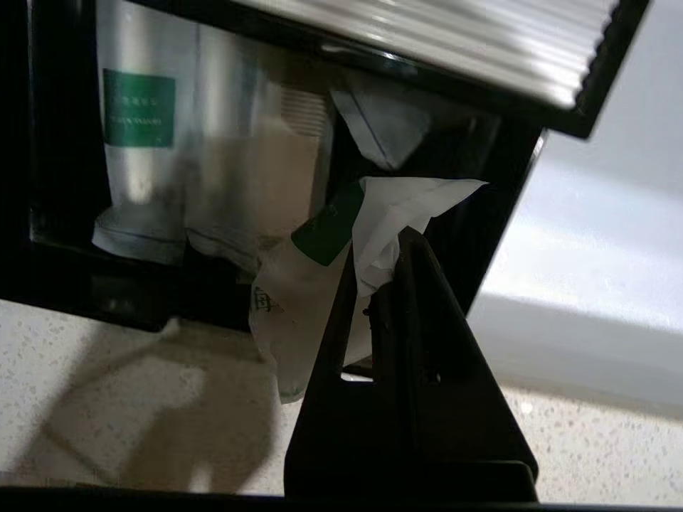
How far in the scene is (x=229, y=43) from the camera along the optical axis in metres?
0.17

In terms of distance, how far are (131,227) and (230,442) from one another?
5.88 inches

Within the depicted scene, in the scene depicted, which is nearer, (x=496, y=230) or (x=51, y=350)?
(x=496, y=230)

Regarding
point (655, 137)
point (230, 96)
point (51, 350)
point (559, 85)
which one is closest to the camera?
point (559, 85)

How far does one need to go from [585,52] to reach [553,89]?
0.045ft

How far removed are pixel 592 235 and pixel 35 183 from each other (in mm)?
380

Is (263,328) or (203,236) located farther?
(203,236)

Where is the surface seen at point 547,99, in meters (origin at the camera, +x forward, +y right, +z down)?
(0.142, 0.064, -0.048)

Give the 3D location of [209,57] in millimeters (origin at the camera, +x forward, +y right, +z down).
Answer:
(176, -50, -75)

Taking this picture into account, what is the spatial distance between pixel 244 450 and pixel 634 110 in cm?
37.1

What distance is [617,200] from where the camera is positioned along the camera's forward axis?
0.37 metres

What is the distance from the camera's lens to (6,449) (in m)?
0.28

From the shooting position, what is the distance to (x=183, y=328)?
0.818ft

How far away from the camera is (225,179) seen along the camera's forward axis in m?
0.20

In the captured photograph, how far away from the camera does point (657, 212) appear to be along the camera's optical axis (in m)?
0.38

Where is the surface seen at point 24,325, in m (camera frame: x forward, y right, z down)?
(0.248, -0.169, 0.037)

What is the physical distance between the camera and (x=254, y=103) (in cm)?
18.8

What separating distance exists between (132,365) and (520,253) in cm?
27.6

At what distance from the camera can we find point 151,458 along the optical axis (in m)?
0.28

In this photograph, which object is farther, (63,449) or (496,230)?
(63,449)

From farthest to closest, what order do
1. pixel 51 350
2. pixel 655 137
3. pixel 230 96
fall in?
pixel 655 137
pixel 51 350
pixel 230 96

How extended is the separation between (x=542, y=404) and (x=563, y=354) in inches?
1.81

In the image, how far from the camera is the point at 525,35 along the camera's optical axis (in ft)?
0.45
